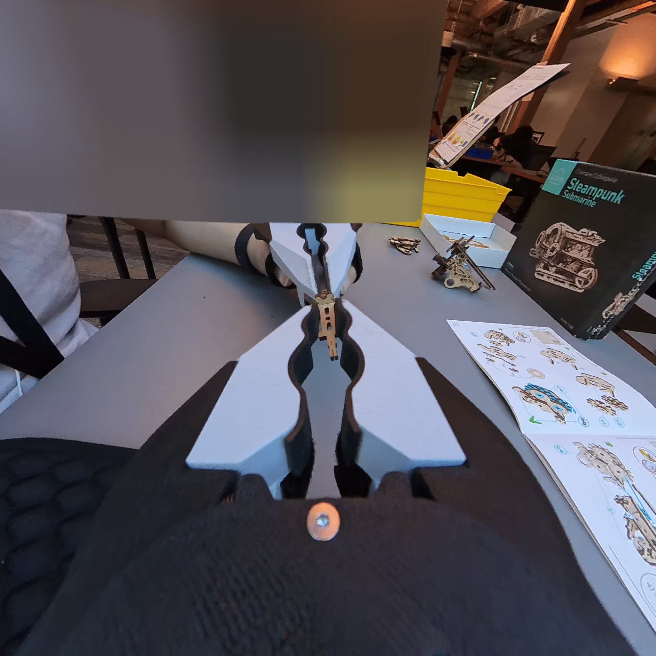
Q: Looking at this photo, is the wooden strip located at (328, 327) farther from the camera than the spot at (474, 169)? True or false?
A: False.
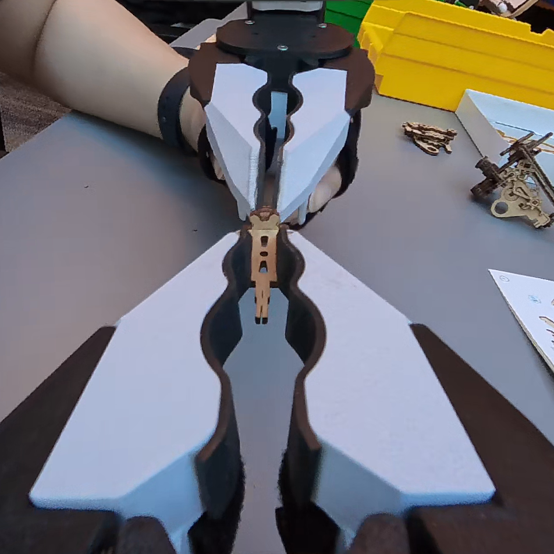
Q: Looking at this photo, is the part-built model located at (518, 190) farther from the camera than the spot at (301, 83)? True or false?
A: True.
